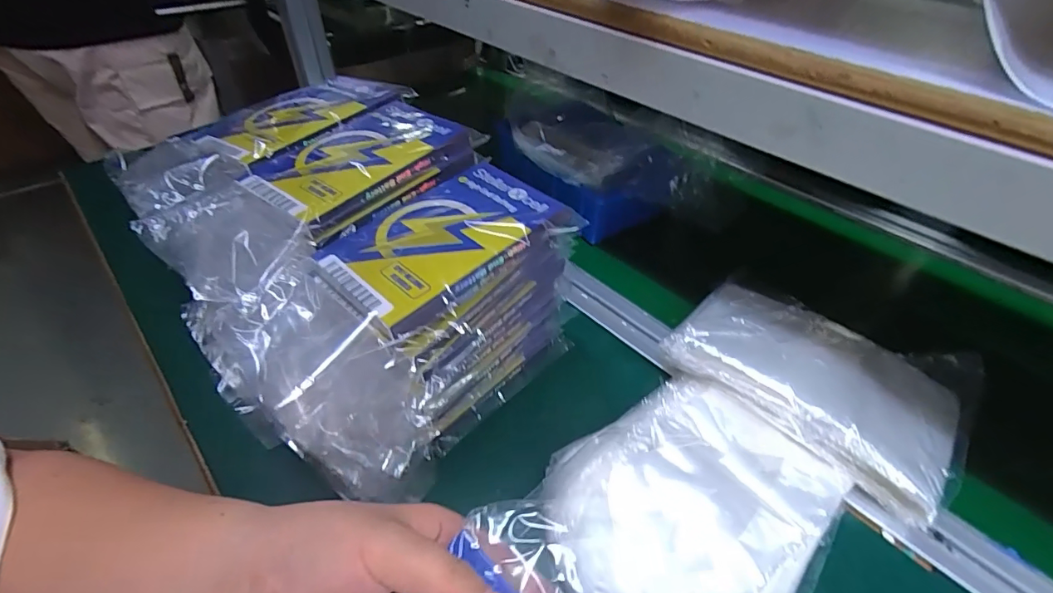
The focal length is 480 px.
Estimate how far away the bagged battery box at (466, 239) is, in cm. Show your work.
Edges: (317, 258), (583, 220)
Physical size ≈ 15.6 cm
Apparent size = sqrt((583 - 317)^2 + (258 - 220)^2) = 269 px
Distance from the camera = focal length * physical size / apparent size = 480 * 15.6 / 269 = 27.8 cm
